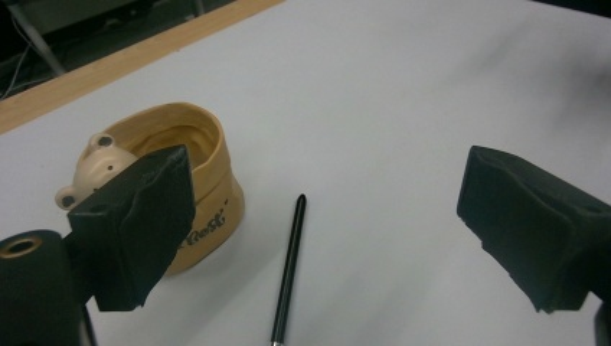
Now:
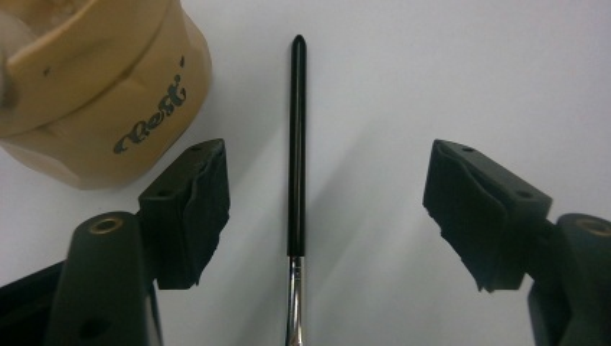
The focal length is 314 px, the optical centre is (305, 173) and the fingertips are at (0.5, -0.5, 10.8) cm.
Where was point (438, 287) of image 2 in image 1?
out of view
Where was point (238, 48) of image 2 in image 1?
[263, 200]
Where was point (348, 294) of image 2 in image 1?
out of view
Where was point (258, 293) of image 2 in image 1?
out of view
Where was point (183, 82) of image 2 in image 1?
[224, 213]
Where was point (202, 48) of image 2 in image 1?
[240, 197]
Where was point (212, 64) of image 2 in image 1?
[245, 208]
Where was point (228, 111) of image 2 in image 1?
[250, 237]
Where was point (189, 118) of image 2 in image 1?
[224, 238]
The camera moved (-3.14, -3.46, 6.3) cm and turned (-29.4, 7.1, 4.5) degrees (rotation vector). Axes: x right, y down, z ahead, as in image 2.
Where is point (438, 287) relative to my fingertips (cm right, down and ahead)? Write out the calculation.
Match in image 1: out of view, so can't triangulate
Depth by eye ≈ 13.6 cm
Right of the camera = (x - centre x) · depth / focal length = (438 - 305) · 13.6 / 314 = 5.8 cm
Down from the camera = (y - centre y) · depth / focal length = (287 - 173) · 13.6 / 314 = 4.9 cm
Offset = (right, down, depth) - fingertips = (5.8, 4.9, 13.6) - (0.5, -0.5, 10.8) = (5.3, 5.4, 2.8) cm
Between the fingers? no
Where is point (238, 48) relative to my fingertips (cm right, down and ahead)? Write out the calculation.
Match in image 1: (263, 200)
Lens distortion: small
Corrected for the turn = (263, 200) rotated by (29.4, -7.1, -4.5) degrees = (211, 34)
Parallax in x = 211 - 238 = -27 px
Pixels from centre = 211 - 305 = -94 px
Depth = (focal length · move right - pixels from centre · move ahead) / parallax = (314 · (-3.14) - (-94) · 6.3) / (-27) = (-985.96 - (-592.2)) / (-27) = -393.76 / (-27) = 14.6 cm
Right of the camera = (x - centre x) · depth / focal length = (238 - 305) · 14.6 / 314 = -3.1 cm
Down from the camera = (y - centre y) · depth / focal length = (48 - 173) · 14.6 / 314 = -5.8 cm
Offset = (right, down, depth) - fingertips = (-3.1, -5.8, 14.6) - (0.5, -0.5, 10.8) = (-3.6, -5.3, 3.8) cm
Between the fingers? no
